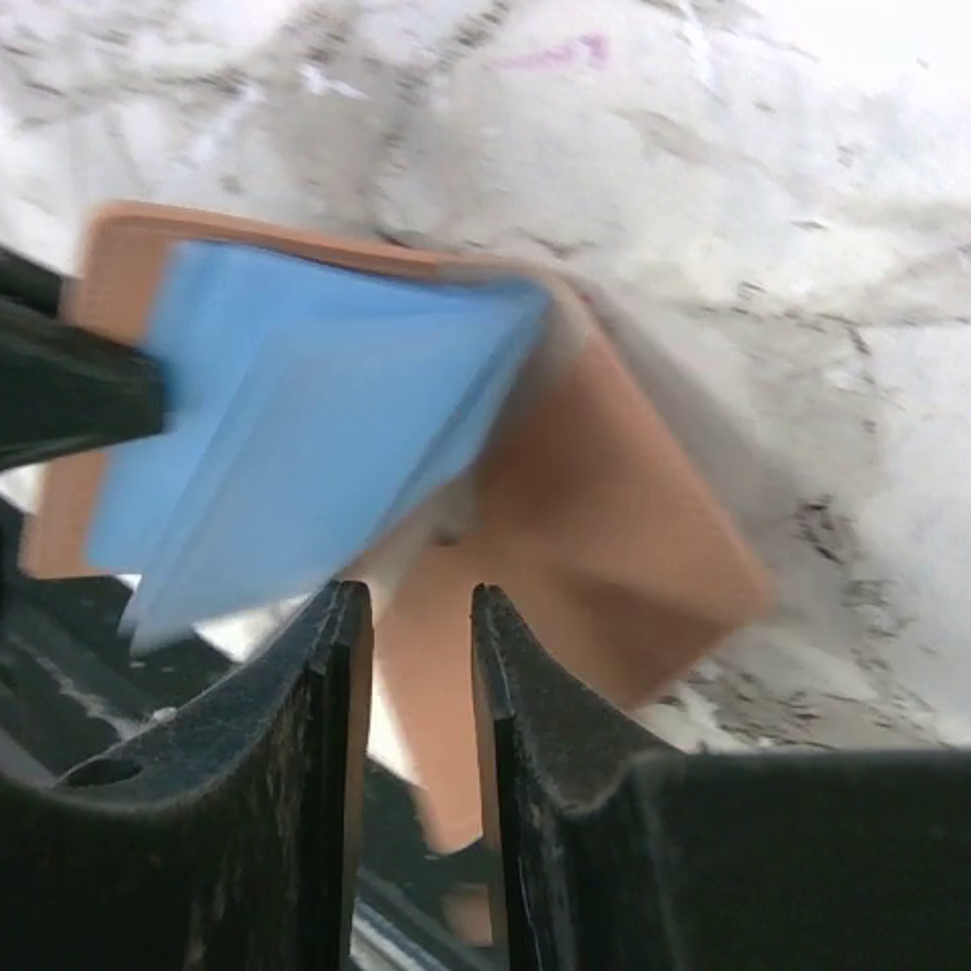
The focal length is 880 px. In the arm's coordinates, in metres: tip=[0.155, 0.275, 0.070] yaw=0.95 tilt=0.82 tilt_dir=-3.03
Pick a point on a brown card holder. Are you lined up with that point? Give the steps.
Brown card holder: pixel (597, 531)
Where the gripper would land if lowered vertically: (559, 524)
Error right in the picture ≈ 0.009 m
Error up in the picture ≈ 0.000 m
Picture right, in the arm's axes = (cos(yaw), sin(yaw)) = (cos(0.95), sin(0.95)) = (0.582, 0.813)
Picture up, in the arm's axes = (-sin(yaw), cos(yaw)) = (-0.813, 0.582)
Move = error right × picture right + error up × picture up = 0.009 × (0.582, 0.813) + 0.000 × (-0.813, 0.582) = (0.005, 0.007) m
New position = tip + move = (0.155, 0.275) + (0.005, 0.007) = (0.160, 0.282) m
Distance to move = √(0.005² + 0.007²) = 0.009 m
Lined up (within 0.02 m)? 0.009 < 0.02, so yes
